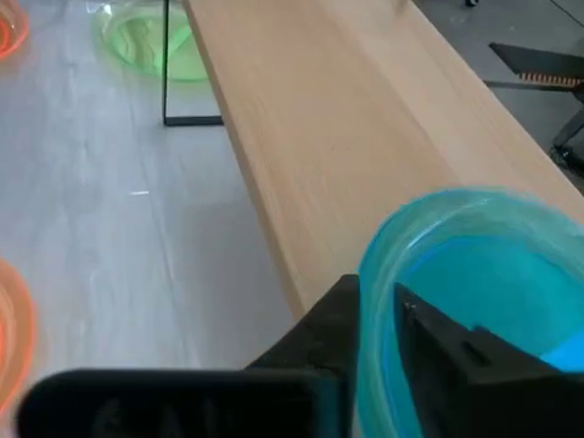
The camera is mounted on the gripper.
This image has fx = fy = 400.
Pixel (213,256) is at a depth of 30.6 cm.
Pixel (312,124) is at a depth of 19.1 cm.
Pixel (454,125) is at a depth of 22.5 cm.
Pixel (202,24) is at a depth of 21.9 cm.
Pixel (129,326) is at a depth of 26.1 cm.
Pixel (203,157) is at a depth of 36.3 cm.
